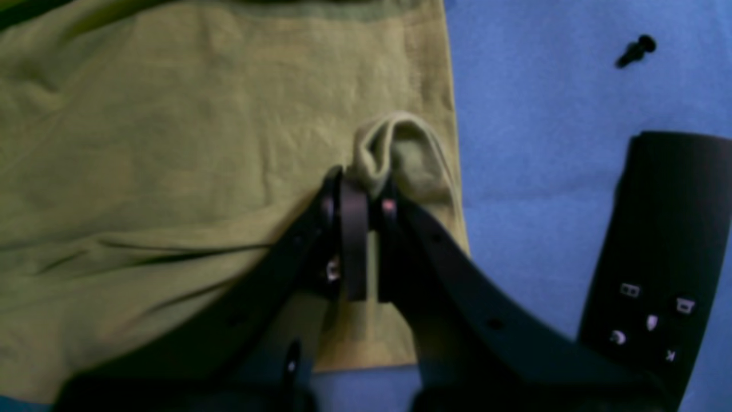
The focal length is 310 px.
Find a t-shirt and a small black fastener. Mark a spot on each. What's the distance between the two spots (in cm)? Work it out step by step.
T-shirt: pixel (171, 142), depth ≈ 14.2 cm
Small black fastener: pixel (635, 50), depth ≈ 14.3 cm
Difference across the image ≈ 21.7 cm
Depth difference = 14.3 - 14.2 = 0.1 cm
Distance = √(difference across the image² + depth difference²) = √(21.7² + 0.1²) = 21.7 cm
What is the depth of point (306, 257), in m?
0.076
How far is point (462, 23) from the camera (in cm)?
14.4
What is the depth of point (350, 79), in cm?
14.3
